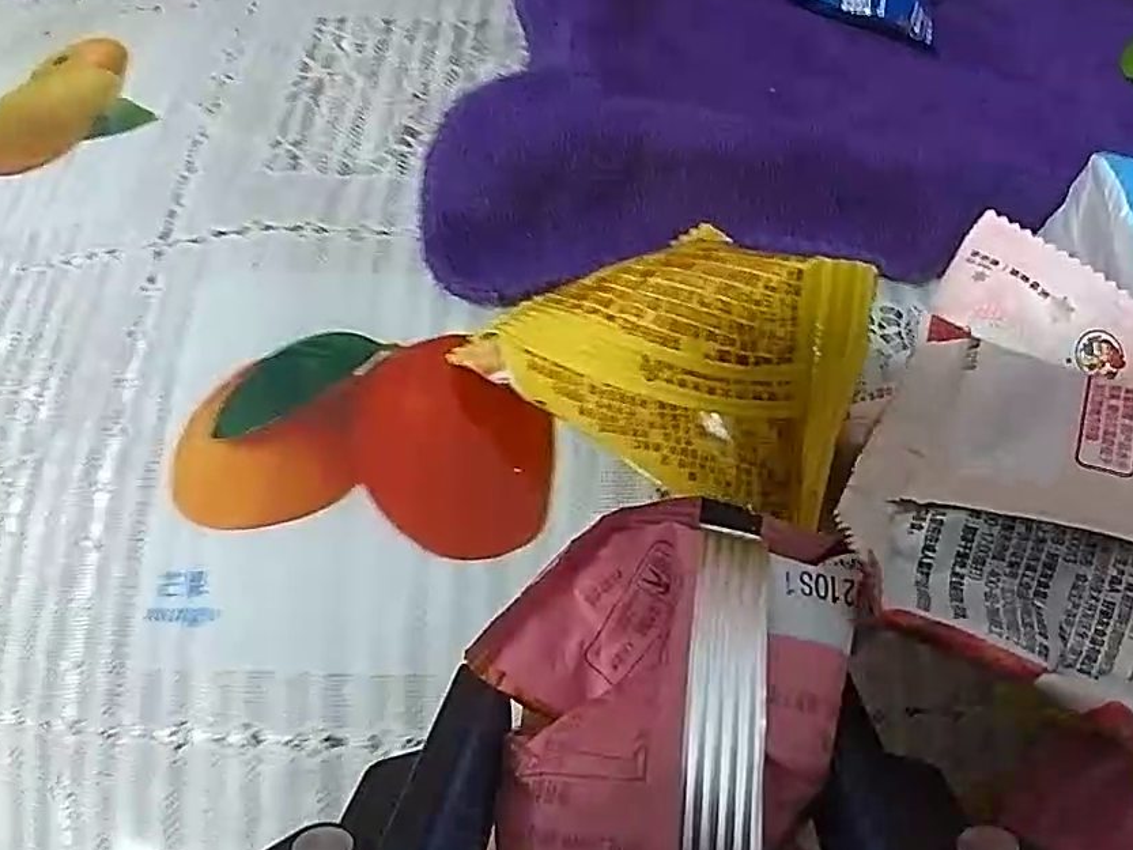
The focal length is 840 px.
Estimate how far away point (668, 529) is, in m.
0.114
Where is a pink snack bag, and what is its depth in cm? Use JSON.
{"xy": [652, 781], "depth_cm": 9.2}
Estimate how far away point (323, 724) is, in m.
0.139
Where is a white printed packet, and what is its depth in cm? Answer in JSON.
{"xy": [1075, 552], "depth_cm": 10.6}
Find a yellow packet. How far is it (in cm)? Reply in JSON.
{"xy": [706, 376], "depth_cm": 12.9}
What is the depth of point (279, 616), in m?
0.147
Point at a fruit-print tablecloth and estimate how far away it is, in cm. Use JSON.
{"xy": [29, 401], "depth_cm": 15.9}
